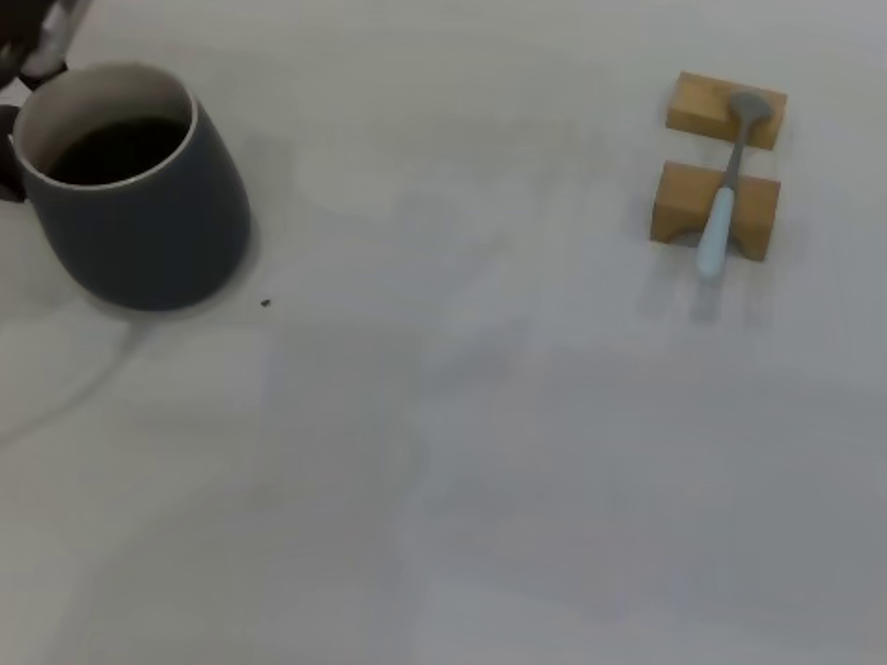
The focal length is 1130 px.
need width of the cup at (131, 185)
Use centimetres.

8.9 cm.

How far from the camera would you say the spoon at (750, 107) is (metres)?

0.605 m.

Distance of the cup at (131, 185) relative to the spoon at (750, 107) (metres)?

0.313 m.

